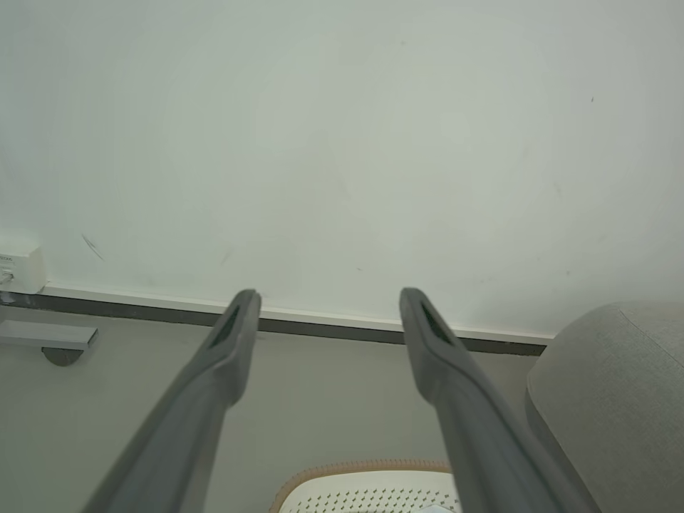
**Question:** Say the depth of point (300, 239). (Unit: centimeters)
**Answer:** From the viewpoint of this photo, point (300, 239) is 70.1 cm away.

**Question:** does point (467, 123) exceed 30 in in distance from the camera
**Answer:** No.

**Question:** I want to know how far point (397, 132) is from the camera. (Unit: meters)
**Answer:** From the lens, point (397, 132) is about 0.621 m away.

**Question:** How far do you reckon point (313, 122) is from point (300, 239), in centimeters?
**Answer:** From point (313, 122) to point (300, 239) it is 22.2 cm.

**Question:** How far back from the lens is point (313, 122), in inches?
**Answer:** The camera sees point (313, 122) at a depth of 23.5 in.

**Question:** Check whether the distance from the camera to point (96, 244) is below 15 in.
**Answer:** No.

